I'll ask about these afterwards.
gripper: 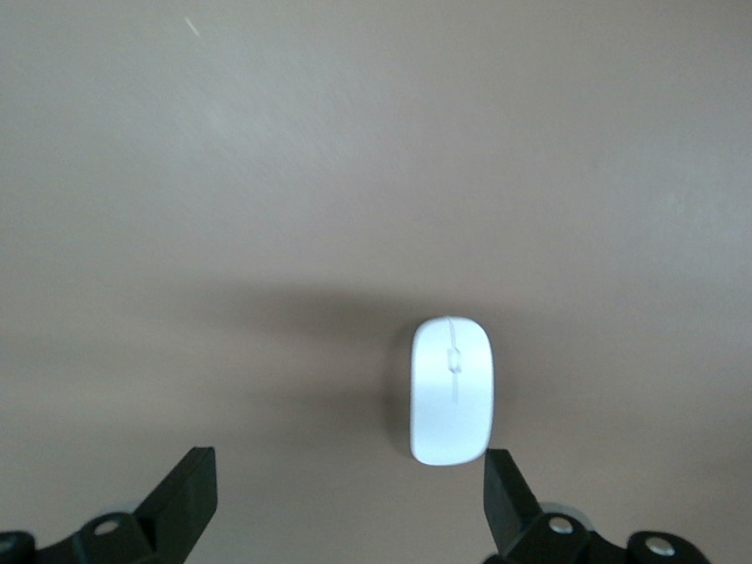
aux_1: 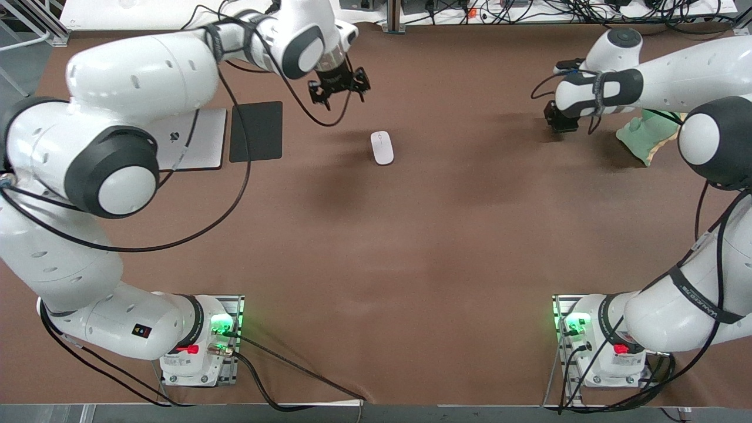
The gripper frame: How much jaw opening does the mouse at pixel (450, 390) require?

around 2.4 in

